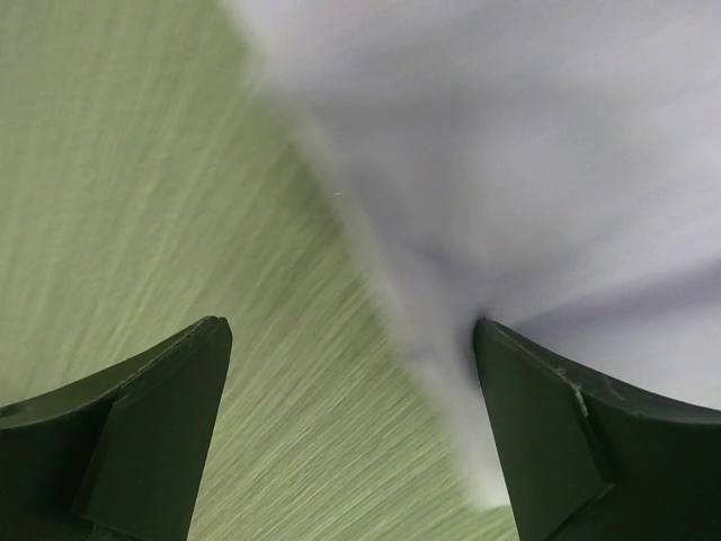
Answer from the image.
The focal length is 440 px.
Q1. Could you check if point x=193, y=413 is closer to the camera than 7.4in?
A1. yes

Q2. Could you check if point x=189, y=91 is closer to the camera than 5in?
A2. no

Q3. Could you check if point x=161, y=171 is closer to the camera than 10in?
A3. yes

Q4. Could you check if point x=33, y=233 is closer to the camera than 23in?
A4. yes

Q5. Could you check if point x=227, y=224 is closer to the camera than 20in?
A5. yes

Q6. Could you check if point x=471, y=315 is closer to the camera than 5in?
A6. no

